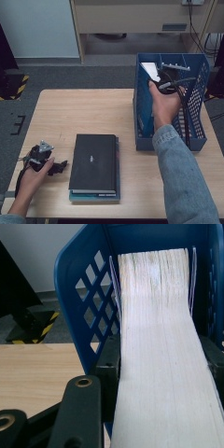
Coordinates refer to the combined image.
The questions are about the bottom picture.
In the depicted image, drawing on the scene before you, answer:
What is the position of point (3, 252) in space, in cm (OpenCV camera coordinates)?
(-64.2, -50.0, 129.8)

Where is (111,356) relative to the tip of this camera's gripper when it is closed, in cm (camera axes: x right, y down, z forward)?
(-2.4, 0.2, -2.4)

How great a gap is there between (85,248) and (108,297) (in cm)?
4.4

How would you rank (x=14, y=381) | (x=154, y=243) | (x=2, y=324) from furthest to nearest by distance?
(x=2, y=324), (x=14, y=381), (x=154, y=243)

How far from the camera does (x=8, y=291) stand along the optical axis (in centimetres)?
139.1

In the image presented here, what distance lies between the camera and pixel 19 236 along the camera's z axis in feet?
4.788

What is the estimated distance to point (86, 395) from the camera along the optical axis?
0.214 feet

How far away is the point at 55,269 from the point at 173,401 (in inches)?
3.61

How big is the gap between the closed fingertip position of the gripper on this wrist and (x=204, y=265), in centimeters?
10.0

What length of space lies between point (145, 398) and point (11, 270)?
1.504 meters

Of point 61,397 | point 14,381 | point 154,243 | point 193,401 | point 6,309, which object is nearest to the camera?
point 193,401

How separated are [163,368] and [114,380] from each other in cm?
2.0

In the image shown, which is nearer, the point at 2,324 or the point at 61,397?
the point at 61,397

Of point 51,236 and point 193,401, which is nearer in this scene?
point 193,401

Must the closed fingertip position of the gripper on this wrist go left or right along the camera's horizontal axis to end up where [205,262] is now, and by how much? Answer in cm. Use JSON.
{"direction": "right", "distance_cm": 5.4}

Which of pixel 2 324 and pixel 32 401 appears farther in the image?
pixel 2 324

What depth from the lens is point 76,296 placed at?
131 millimetres

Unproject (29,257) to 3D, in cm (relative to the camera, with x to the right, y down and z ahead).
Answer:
(-60.1, -57.6, 158.0)

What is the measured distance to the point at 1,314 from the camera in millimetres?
1627

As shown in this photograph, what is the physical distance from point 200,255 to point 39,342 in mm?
1482

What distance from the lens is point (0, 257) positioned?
1.296m

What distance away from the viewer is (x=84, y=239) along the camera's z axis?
0.460 feet

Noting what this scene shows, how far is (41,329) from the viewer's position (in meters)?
1.604

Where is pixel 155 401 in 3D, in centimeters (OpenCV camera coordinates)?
(1.5, 2.3, 7.0)

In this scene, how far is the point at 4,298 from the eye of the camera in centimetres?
140.1

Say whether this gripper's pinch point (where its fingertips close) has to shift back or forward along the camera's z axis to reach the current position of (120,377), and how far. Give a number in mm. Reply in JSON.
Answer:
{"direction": "back", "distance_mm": 30}

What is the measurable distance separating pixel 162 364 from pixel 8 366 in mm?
494
